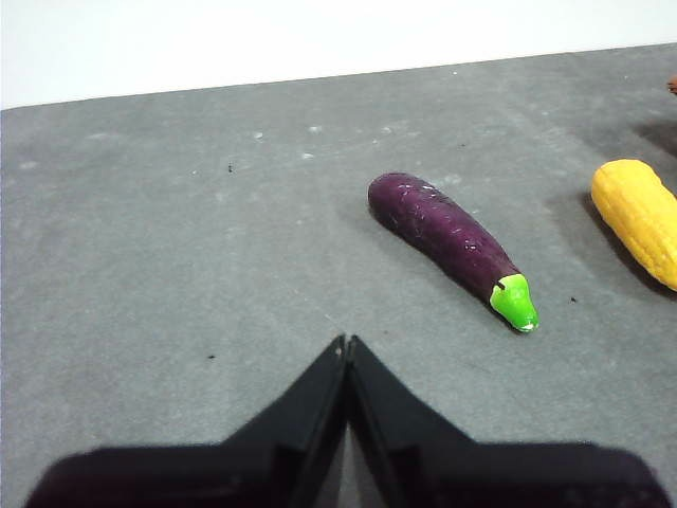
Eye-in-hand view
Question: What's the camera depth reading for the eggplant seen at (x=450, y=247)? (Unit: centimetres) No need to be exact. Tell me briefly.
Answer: That's 31 centimetres.

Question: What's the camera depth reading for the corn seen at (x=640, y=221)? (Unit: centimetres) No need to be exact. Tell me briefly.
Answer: That's 31 centimetres.

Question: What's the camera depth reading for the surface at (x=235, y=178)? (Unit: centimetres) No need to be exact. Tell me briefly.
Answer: That's 45 centimetres.

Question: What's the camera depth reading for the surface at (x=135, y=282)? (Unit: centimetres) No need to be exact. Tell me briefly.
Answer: That's 33 centimetres.

